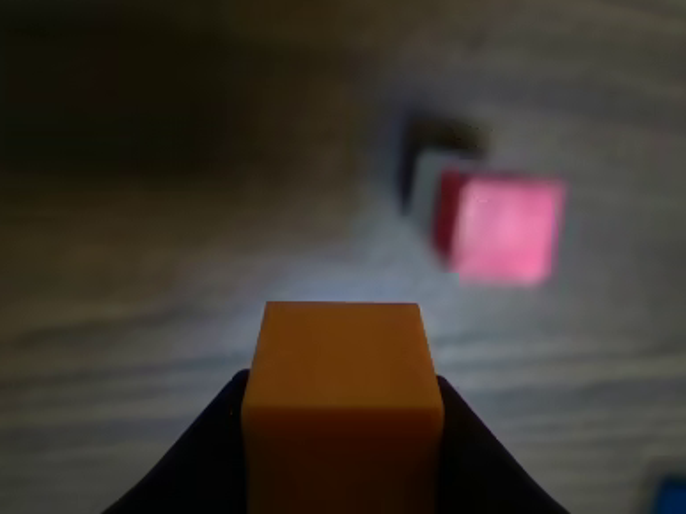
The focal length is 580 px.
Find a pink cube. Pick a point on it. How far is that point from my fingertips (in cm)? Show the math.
Where the fingertips would meet: at (334, 409), depth ≈ 9.6 cm
Pink cube: at (500, 210), depth ≈ 15.1 cm
Ahead = object depth - fingertip depth = 15.1 - 9.6 = 5.5 cm
Right of the fingertips ≈ 4.4 cm
Down from the fingertips ≈ -3.2 cm
Total distance = √(ahead² + right² + down²) = √(5.5² + 4.4² + (-3.2)²) = 7.7 cm
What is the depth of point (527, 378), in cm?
21.3
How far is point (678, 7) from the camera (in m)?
0.194
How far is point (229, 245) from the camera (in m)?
0.194
